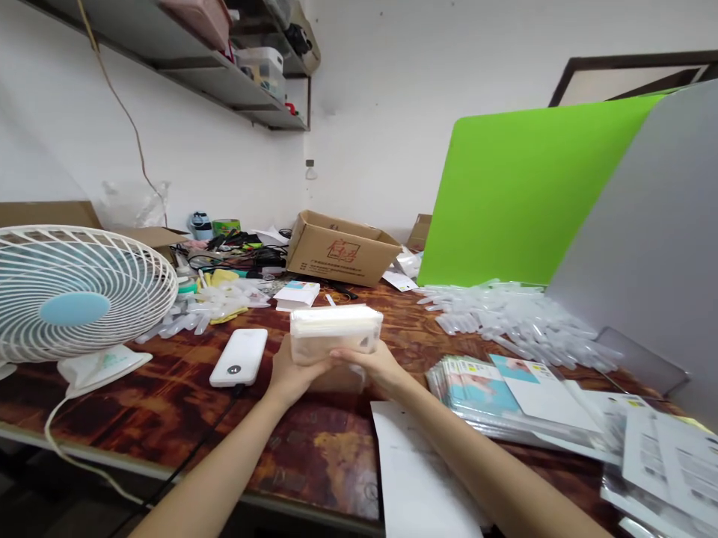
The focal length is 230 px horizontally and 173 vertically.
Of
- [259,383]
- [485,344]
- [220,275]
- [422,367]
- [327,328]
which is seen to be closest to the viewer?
[327,328]

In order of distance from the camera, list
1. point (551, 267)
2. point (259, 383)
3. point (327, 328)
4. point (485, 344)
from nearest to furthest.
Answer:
1. point (327, 328)
2. point (259, 383)
3. point (485, 344)
4. point (551, 267)

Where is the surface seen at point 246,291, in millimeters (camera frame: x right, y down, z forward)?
(-310, 82, 604)

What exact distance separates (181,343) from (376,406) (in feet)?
1.32

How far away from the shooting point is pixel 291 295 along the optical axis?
615mm

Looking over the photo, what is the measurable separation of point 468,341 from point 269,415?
1.488ft

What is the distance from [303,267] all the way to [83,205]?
702 millimetres

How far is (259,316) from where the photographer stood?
1.854 ft

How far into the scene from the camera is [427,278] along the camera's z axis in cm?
82.3

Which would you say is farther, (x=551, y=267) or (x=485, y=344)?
(x=551, y=267)

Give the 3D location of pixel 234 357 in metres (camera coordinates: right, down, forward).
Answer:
(-0.215, 0.204, 0.374)

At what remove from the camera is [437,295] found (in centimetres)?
75.4

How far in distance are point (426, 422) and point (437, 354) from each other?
8.77 inches

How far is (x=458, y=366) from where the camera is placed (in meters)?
0.42

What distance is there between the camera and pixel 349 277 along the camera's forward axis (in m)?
0.75

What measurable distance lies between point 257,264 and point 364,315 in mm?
621

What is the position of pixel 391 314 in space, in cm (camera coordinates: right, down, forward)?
(8.0, 15.9, 63.0)

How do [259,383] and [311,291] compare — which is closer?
[259,383]

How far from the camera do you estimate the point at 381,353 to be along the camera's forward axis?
1.146ft

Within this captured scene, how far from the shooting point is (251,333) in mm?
444

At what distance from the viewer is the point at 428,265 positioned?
79.3 centimetres

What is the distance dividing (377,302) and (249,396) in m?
0.45

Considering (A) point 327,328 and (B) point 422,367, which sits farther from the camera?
(B) point 422,367
